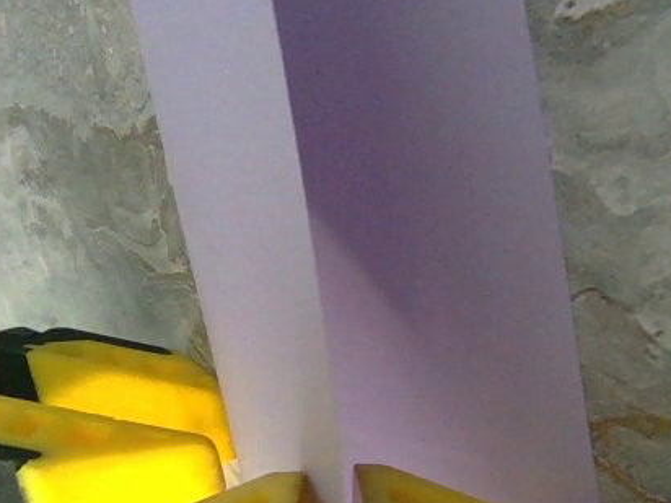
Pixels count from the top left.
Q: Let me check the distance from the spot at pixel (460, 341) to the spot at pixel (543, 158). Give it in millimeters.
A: 24 mm.
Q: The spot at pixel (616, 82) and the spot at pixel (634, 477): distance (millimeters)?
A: 47 mm.
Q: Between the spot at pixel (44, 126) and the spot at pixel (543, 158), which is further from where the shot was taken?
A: The spot at pixel (44, 126).
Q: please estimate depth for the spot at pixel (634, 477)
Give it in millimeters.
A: 77 mm.
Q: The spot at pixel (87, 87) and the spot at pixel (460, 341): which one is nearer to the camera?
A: The spot at pixel (460, 341).
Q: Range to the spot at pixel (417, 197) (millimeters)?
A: 77 mm.
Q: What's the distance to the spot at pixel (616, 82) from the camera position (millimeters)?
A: 68 mm.
